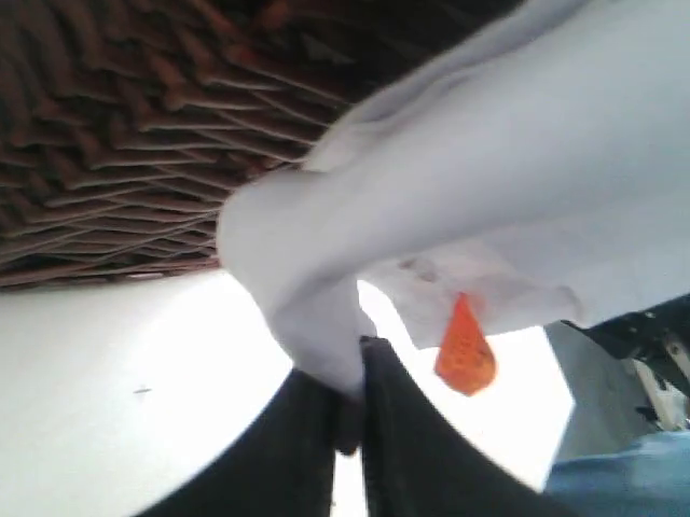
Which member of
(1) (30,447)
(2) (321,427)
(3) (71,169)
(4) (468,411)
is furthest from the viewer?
(4) (468,411)

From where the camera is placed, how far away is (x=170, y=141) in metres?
0.145

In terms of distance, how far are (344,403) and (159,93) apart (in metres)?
0.081

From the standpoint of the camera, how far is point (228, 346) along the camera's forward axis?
351 millimetres

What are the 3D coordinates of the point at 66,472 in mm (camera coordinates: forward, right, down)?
(247, -128, 110)

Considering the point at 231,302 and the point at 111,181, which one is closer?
the point at 111,181

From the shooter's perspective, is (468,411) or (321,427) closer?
(321,427)

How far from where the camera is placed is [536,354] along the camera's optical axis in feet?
2.697

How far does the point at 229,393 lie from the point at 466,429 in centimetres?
31.9

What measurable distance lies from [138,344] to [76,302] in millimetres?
41

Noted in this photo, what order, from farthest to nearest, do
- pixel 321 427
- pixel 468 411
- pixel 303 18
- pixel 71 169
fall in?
pixel 468 411
pixel 71 169
pixel 303 18
pixel 321 427

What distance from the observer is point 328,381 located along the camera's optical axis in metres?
0.097

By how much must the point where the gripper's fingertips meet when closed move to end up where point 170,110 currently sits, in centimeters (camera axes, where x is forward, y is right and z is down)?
(0.7, -4.3, -6.1)

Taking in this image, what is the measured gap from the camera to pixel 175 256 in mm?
298

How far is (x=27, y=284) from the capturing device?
0.252 m

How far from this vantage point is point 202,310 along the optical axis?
0.345 m

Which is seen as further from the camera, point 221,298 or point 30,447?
point 221,298

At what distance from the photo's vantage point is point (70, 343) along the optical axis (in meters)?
0.272

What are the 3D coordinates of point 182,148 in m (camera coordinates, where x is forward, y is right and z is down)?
(0.151, -0.045, -0.025)

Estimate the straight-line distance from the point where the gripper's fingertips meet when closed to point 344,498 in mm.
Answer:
285

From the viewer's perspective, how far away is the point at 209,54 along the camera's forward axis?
114 mm

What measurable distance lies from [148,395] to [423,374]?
0.310m

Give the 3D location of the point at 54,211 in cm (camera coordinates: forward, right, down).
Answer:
(16.5, -8.9, -0.7)

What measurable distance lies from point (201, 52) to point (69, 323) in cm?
21.3

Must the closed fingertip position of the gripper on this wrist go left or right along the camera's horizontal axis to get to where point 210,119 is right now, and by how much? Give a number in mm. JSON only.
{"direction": "left", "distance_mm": 36}

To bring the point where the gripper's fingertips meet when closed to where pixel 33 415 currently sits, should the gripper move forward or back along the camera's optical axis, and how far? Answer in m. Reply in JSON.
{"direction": "forward", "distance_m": 0.126}
